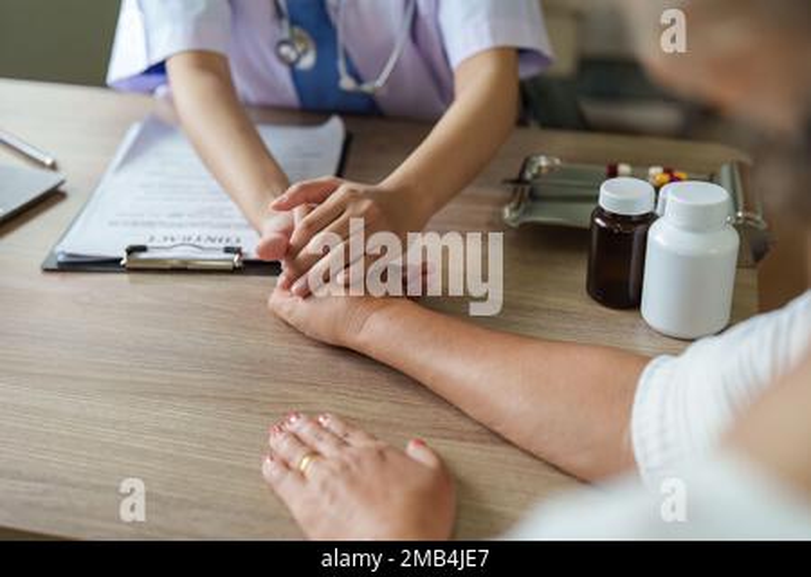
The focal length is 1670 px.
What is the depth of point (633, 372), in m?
1.14
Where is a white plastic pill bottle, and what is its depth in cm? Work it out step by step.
Location: (691, 262)
Opposite edges: (683, 338), (698, 183)
Span in pixels = √((698 − 683)² + (338 − 183)²) = 156 px
Actual span ≈ 11.2 cm
Distance = focal length × actual span / span in pixels = 1670 × 11.2 / 156 = 119.9 cm
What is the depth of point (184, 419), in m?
1.17
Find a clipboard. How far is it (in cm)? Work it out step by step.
Location: (175, 262)
Opposite edges: (42, 269), (345, 172)
Span in pixels = √((345 − 42)² + (269 − 172)²) = 318 px
Actual span ≈ 25.5 cm
Distance = focal length × actual span / span in pixels = 1670 × 25.5 / 318 = 133.9 cm
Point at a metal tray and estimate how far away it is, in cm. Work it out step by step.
Location: (583, 190)
Opposite edges: (505, 183), (763, 217)
Span in pixels = √((763 − 505)² + (217 − 183)²) = 260 px
Actual span ≈ 21.8 cm
Distance = focal length × actual span / span in pixels = 1670 × 21.8 / 260 = 140.0 cm
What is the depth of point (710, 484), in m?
0.91
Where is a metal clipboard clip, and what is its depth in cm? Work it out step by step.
Location: (182, 262)
Opposite edges: (123, 258), (244, 260)
Span in pixels = √((244 − 123)² + (260 − 258)²) = 121 px
Actual span ≈ 9.7 cm
Distance = focal length × actual span / span in pixels = 1670 × 9.7 / 121 = 133.9 cm
